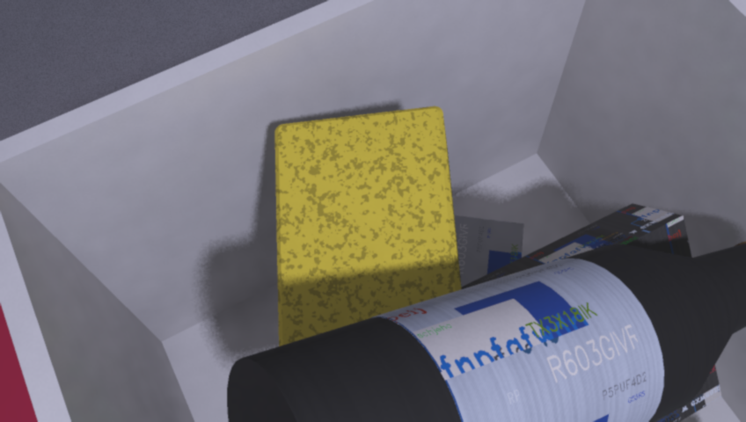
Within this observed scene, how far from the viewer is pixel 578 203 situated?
48.7 centimetres

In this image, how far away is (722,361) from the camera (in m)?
0.412

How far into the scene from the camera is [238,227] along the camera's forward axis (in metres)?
0.389

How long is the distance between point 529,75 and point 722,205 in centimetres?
12.5

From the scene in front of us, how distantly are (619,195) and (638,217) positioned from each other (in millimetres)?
106

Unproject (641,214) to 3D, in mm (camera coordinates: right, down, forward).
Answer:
(123, 2, 332)

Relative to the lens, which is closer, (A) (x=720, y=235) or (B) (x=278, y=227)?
(B) (x=278, y=227)

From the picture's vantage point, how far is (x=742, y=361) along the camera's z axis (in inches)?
15.52

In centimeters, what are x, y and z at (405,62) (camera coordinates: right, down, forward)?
(1.5, -7.0, 34.1)

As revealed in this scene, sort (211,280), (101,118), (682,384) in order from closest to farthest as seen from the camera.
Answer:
1. (682,384)
2. (101,118)
3. (211,280)

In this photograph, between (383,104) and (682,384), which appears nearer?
(682,384)

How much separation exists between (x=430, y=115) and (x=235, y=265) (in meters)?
0.185

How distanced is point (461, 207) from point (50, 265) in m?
0.280

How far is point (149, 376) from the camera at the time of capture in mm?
368

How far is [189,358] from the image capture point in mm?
452

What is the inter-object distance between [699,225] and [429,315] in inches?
9.09

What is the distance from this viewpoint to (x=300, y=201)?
281 millimetres

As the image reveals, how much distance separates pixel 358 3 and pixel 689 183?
7.59 inches

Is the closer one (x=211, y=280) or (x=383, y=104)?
(x=383, y=104)

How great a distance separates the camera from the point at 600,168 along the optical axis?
1.440 ft

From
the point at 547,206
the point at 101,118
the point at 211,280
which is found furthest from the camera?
the point at 547,206

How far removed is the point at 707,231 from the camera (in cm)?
36.9

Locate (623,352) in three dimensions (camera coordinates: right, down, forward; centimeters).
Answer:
(7.2, 4.1, 20.9)
